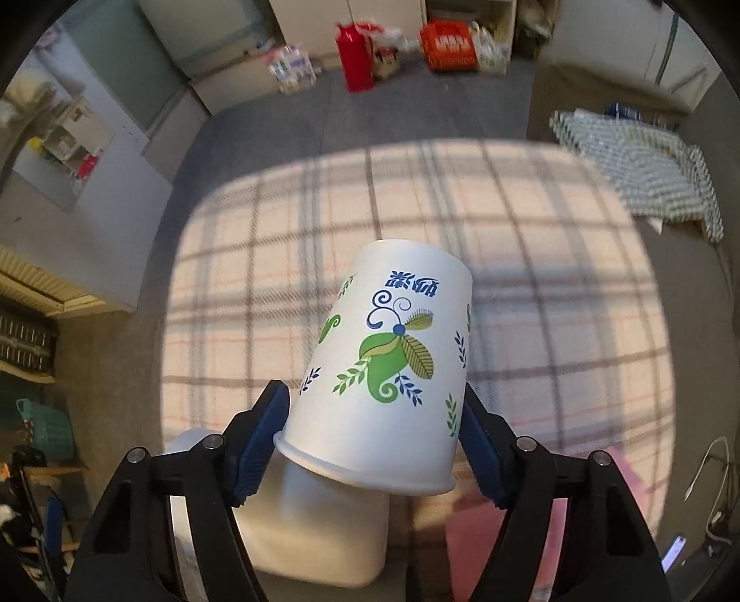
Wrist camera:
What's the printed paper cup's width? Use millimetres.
Looks like 54 mm.
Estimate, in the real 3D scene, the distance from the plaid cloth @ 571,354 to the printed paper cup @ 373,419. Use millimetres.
Straight line: 138 mm.
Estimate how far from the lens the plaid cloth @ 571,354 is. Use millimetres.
That's 141 mm.
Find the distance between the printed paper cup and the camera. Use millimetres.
76 mm from the camera.
